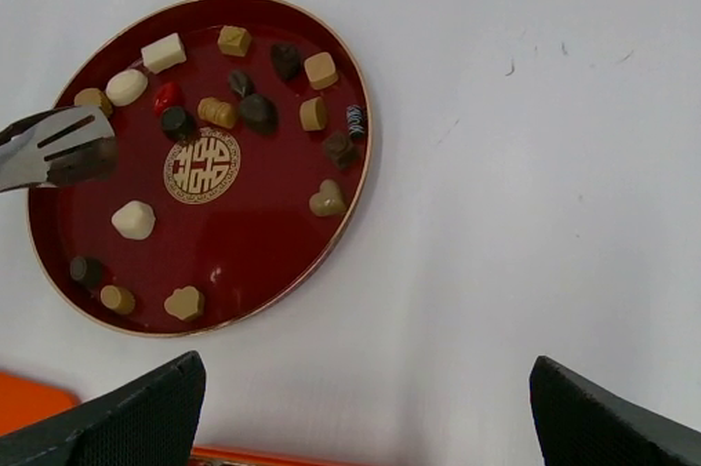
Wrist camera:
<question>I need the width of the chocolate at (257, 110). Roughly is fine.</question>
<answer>34 mm</answer>
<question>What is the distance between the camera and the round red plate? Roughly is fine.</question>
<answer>422 mm</answer>
